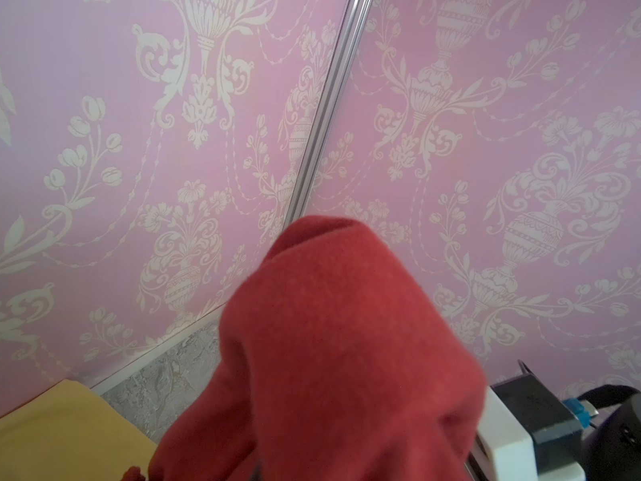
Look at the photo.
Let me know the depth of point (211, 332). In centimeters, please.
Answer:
58.7 centimeters
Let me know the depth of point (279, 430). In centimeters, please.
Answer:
6.3 centimeters
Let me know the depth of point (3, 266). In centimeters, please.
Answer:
26.9 centimeters
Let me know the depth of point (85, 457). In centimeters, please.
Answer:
35.6 centimeters
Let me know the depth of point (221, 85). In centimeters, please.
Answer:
38.4 centimeters
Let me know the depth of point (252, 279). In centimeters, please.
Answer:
7.9 centimeters
